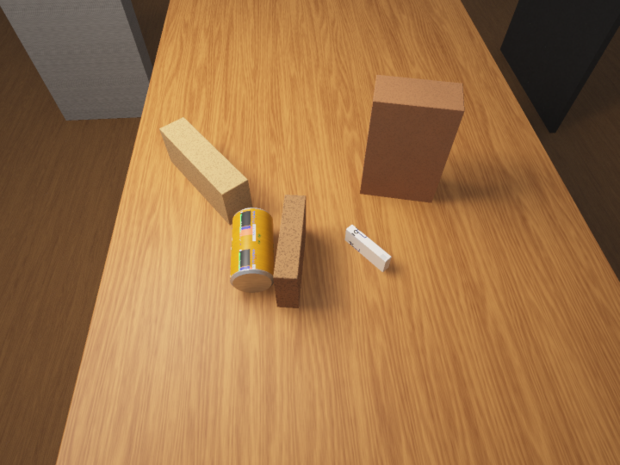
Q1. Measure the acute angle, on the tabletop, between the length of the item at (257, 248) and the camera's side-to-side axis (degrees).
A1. 86 deg

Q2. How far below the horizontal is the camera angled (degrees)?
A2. 54 deg

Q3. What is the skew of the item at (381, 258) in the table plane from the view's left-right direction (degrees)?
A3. 48 deg

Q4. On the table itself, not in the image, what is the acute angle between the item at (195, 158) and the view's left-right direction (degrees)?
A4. 50 deg

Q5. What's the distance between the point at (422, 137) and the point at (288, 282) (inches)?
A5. 12 inches

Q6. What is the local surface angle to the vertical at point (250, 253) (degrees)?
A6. 90 deg

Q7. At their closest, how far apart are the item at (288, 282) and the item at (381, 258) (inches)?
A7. 3 inches

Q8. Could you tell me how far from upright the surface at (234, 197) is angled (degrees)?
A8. 0 deg

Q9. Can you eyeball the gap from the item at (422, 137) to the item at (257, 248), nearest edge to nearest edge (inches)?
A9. 7 inches

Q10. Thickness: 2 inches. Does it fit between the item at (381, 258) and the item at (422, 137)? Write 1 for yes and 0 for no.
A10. 1

